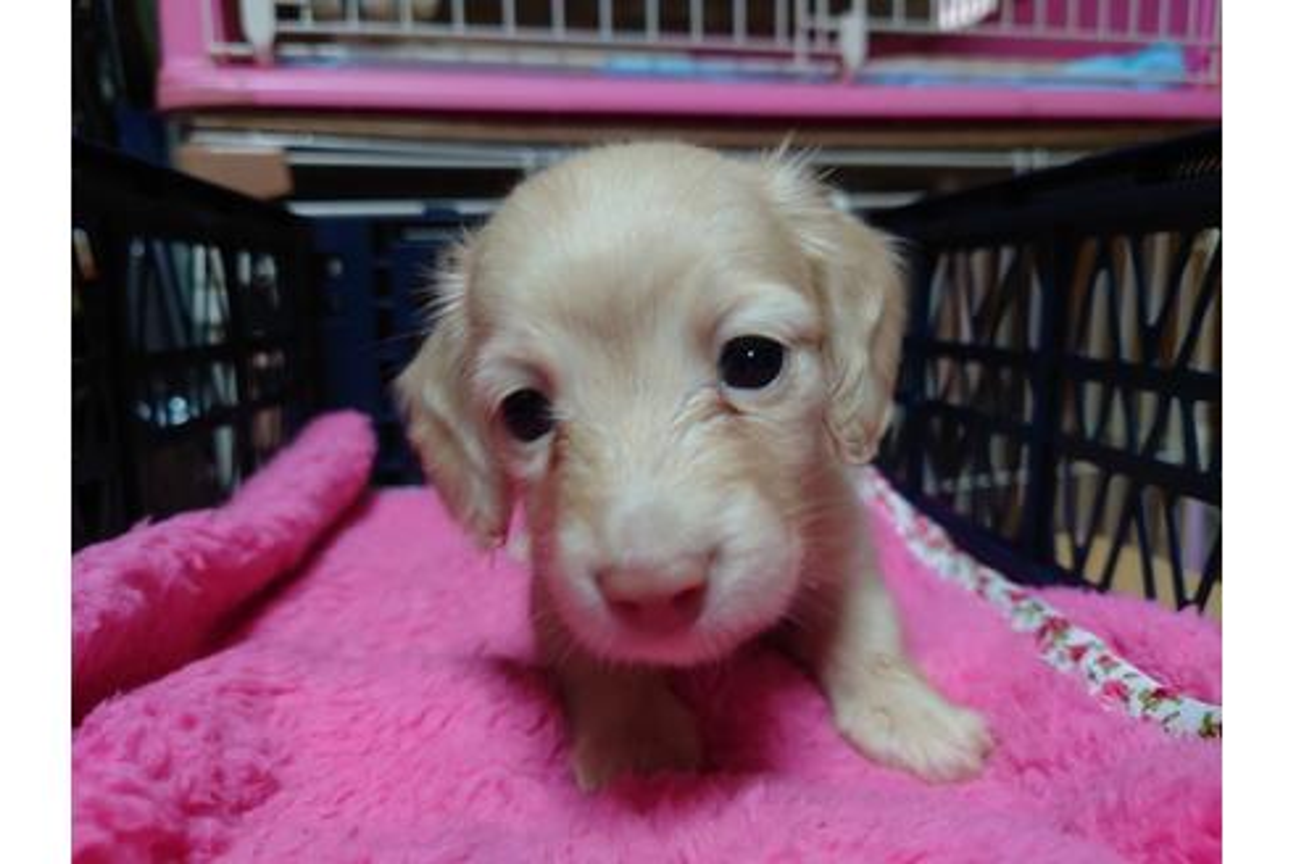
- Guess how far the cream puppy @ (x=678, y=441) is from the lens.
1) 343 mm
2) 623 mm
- 1
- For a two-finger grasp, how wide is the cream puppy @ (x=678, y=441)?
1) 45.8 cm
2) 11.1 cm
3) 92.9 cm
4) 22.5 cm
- 2
